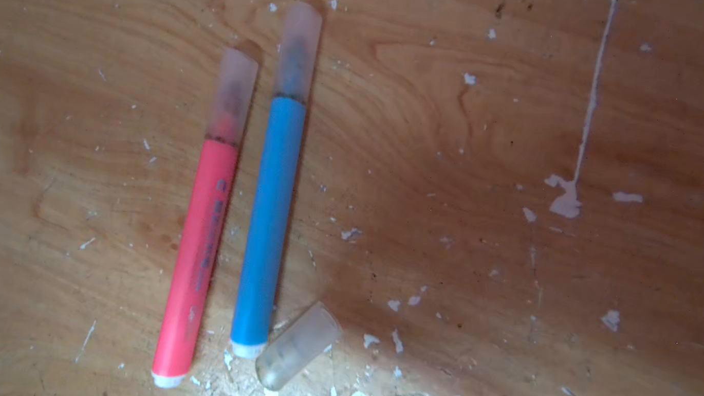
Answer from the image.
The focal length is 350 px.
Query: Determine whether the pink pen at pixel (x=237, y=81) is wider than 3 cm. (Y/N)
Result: N
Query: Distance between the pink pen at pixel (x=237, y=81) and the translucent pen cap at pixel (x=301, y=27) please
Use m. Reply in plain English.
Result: Measured in 3D, the distance from the pink pen at pixel (x=237, y=81) to the translucent pen cap at pixel (x=301, y=27) is 0.033 m.
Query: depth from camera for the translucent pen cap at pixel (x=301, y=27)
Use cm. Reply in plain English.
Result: Relative to the camera, the translucent pen cap at pixel (x=301, y=27) sits at a depth of 13.9 cm.
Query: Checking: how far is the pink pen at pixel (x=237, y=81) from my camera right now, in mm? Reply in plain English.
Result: The distance between the lens and the pink pen at pixel (x=237, y=81) is 144 mm.
